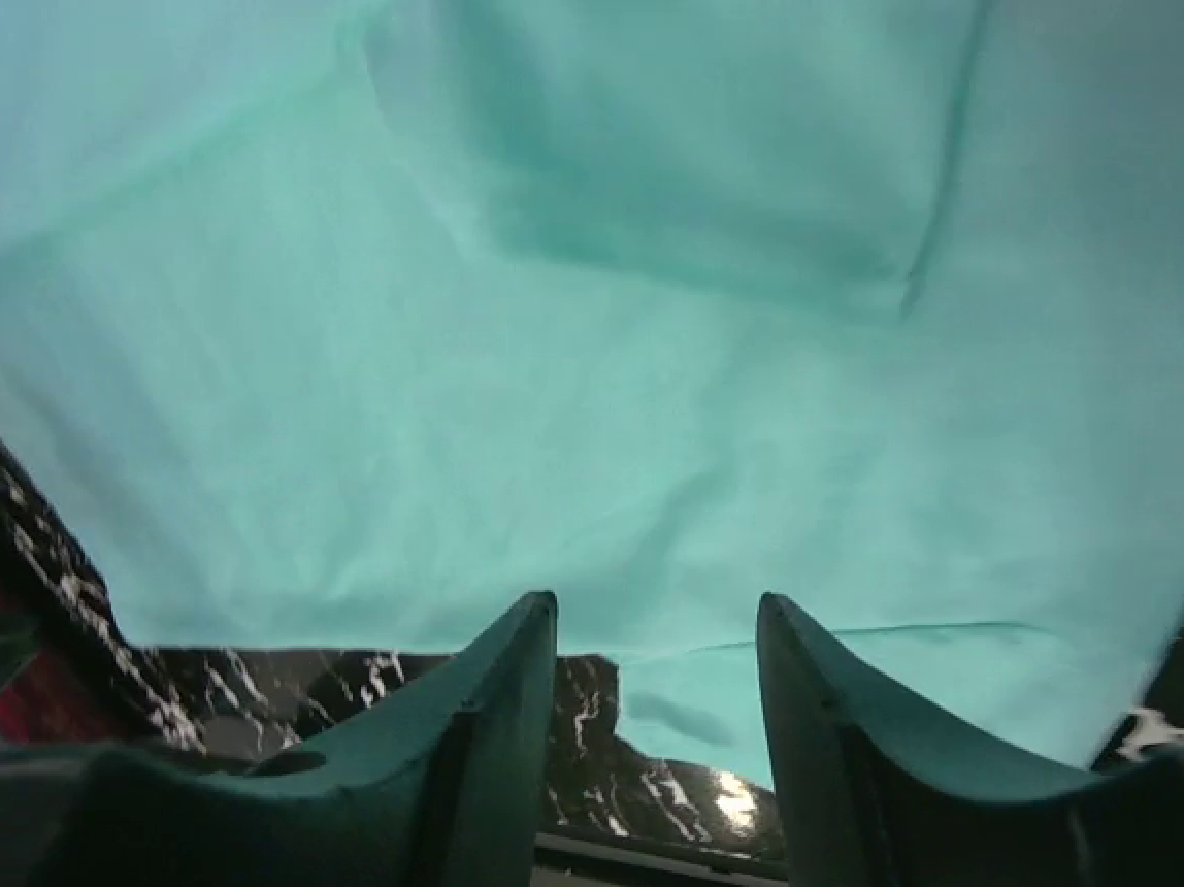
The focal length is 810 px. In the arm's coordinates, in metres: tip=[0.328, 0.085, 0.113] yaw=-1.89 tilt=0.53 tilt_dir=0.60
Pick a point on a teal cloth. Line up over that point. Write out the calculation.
Teal cloth: pixel (615, 310)
Going straight down, the gripper lands at: (811, 395)
Error right in the image ≈ -0.060 m
Error up in the image ≈ 0.017 m
Image right, in the arm's axes = (cos(yaw), sin(yaw)) = (cos(-1.89), sin(-1.89)) = (-0.314, -0.949)
Image up, in the arm's axes = (-sin(yaw), cos(yaw)) = (0.949, -0.314)
Move = error right × image right + error up × image up = -0.060 × (-0.314, -0.949) + 0.017 × (0.949, -0.314) = (0.035, 0.052) m
Goal = tip + move = (0.328, 0.085) + (0.035, 0.052) = (0.363, 0.137) m
Distance to move = √(0.035² + 0.052²) = 0.063 m
Lined up before moving (within 0.02 m)? 0.063 ≥ 0.02, so no
